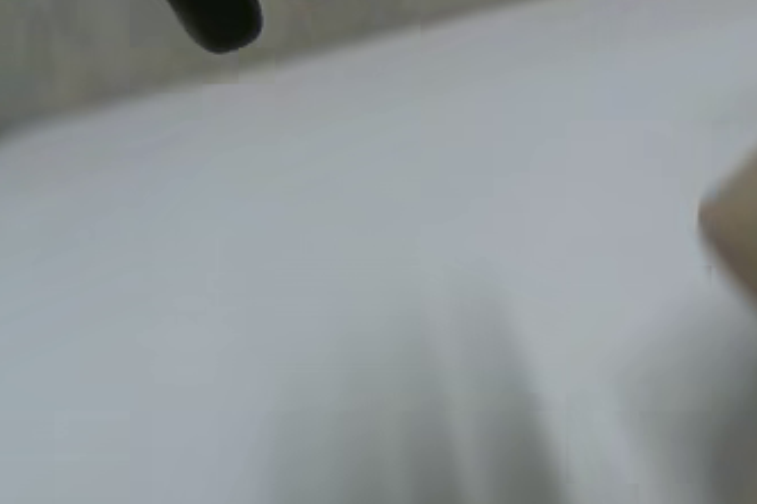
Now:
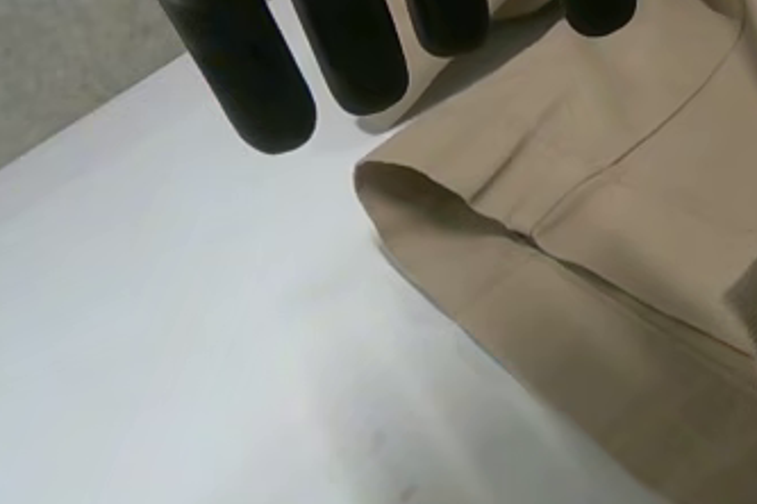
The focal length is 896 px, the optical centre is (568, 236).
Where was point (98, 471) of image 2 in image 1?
[134, 499]
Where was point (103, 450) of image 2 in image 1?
[144, 478]
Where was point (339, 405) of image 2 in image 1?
out of view
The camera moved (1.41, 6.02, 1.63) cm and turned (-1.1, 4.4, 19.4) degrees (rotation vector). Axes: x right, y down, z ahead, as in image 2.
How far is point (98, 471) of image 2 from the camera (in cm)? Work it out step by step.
Same point in image 1: (134, 499)
Lens distortion: small
With the camera's turn undone = (134, 499) rotated by (1.1, -4.4, -19.4) degrees = (165, 634)
Disparity in y = 634 - 471 = 163 px
Pixels from centre = 634 - 236 = 398 px
Depth = (focal length × move down - pixels from centre × move ahead) / disparity = (896 × 6.02 - 398 × 1.63) / 163 = (5393.92 - 648.74) / 163 = 4745.18 / 163 = 29.1 cm
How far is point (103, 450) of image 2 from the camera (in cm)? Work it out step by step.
Same point in image 1: (144, 478)
Lens distortion: small
With the camera's turn undone = (144, 478) rotated by (1.1, -4.4, -19.4) degrees = (168, 611)
Disparity in y = 611 - 450 = 161 px
Pixels from centre = 611 - 236 = 375 px
Depth = (focal length × move down - pixels from centre × move ahead) / disparity = (896 × 6.02 - 375 × 1.63) / 161 = (5393.92 - 611.25) / 161 = 4782.67 / 161 = 29.7 cm
